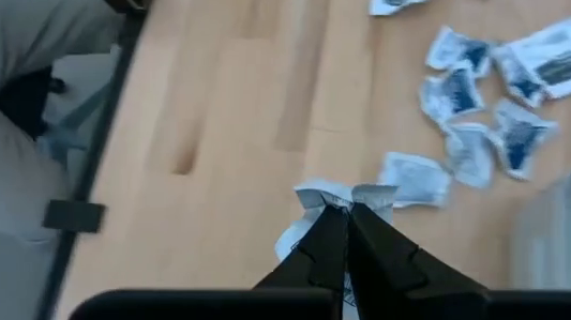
Tell me the width of the packet seen at x=410, y=171 in the real world.
[A] 71 millimeters [B] 23 millimeters [C] 49 millimeters [D] 34 millimeters
-> C
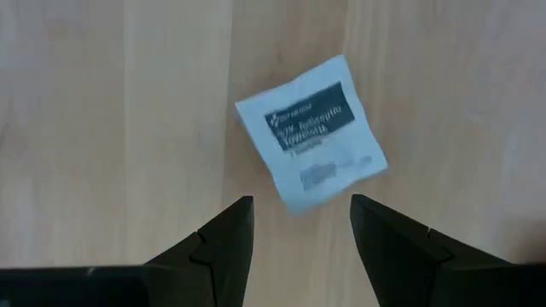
Tell me the width of the white packet in the real world.
[A] 19 millimeters [B] 47 millimeters [C] 30 millimeters
-> B
